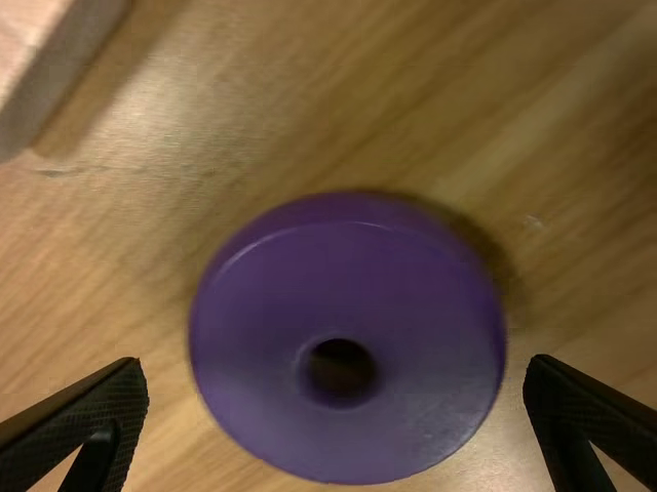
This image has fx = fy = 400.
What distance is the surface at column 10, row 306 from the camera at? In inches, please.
about 4.6 inches

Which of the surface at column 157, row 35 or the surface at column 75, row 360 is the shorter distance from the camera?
the surface at column 157, row 35

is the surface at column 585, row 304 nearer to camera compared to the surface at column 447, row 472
yep

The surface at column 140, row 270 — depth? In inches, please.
about 4.4 inches

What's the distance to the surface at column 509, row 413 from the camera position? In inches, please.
about 4.6 inches

